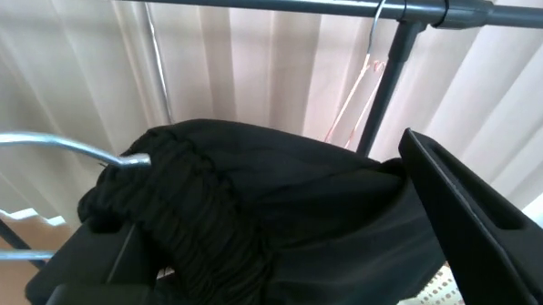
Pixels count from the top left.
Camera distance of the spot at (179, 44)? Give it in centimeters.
68.0 centimeters
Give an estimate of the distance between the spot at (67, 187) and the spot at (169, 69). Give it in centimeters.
64.7 centimeters
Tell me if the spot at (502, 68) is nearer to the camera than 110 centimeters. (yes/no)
yes
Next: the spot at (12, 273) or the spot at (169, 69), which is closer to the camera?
the spot at (169, 69)
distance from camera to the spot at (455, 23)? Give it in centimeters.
30.2 centimeters
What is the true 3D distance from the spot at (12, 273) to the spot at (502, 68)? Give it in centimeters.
178.8 centimeters
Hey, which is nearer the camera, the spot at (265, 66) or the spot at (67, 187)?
the spot at (265, 66)
